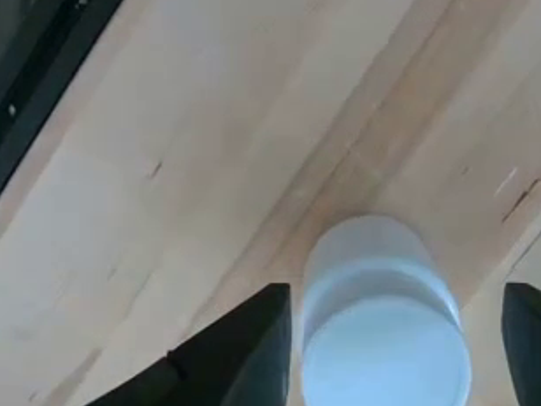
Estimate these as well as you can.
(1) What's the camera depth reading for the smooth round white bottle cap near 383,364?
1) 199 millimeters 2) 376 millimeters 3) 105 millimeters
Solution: 3)
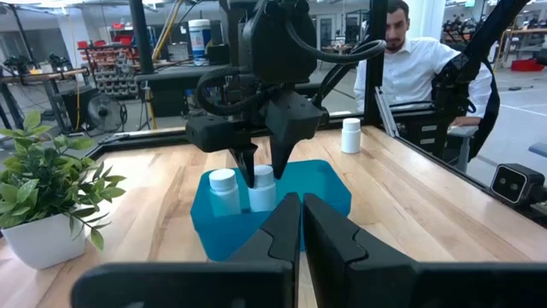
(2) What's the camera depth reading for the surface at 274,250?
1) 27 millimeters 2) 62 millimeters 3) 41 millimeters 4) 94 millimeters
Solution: 2)
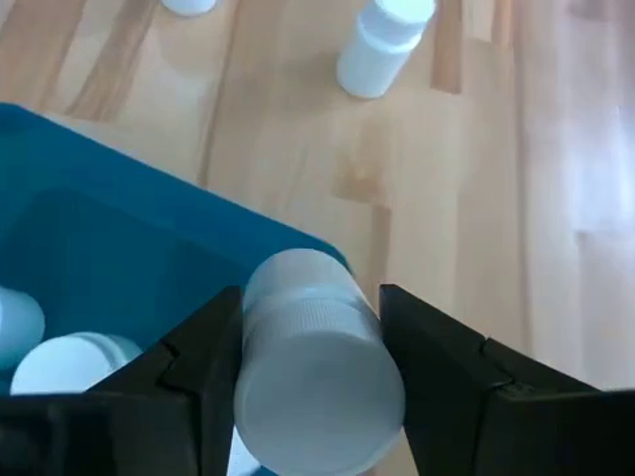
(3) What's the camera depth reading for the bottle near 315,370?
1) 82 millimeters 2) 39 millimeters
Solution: 1)
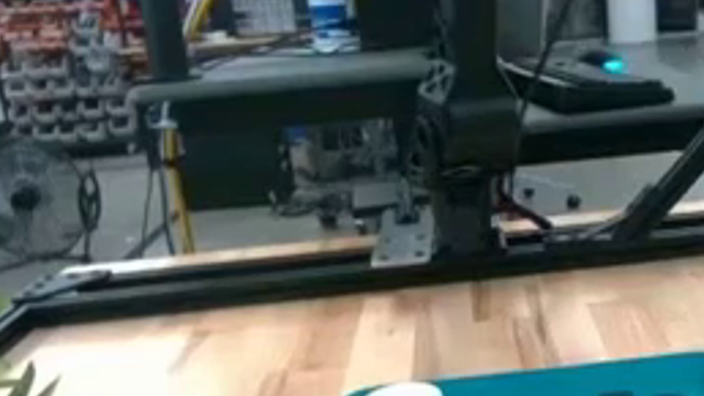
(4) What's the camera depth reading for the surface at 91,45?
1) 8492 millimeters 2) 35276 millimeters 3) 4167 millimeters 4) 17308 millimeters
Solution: 3)
